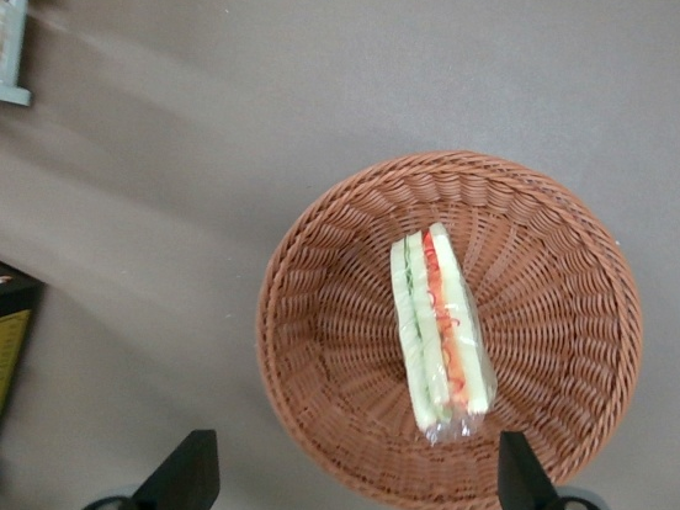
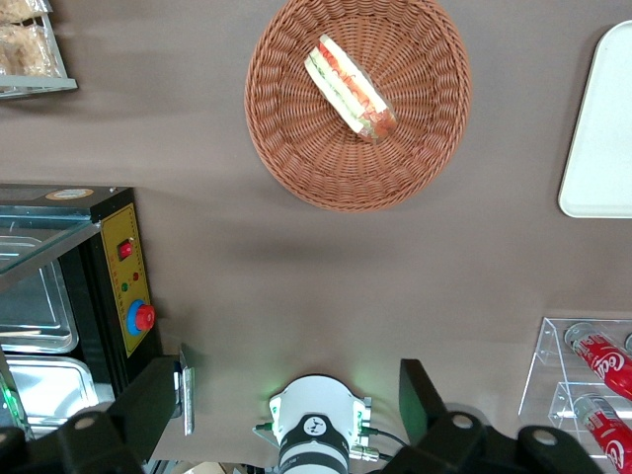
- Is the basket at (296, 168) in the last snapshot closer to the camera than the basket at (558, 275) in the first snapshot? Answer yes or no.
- no
